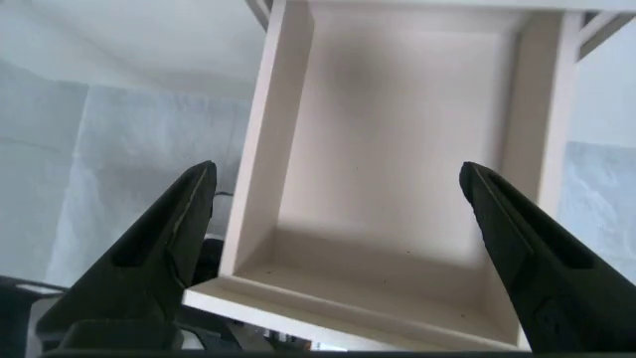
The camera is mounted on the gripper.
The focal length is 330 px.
how far away is the surface at x=346, y=330 from the camera in this shot The surface at x=346, y=330 sits about 308 mm away.
Find the open drawer and give the pixel. x=248, y=199
Please report the distance between the lens and the surface at x=279, y=201. 531 mm from the camera.
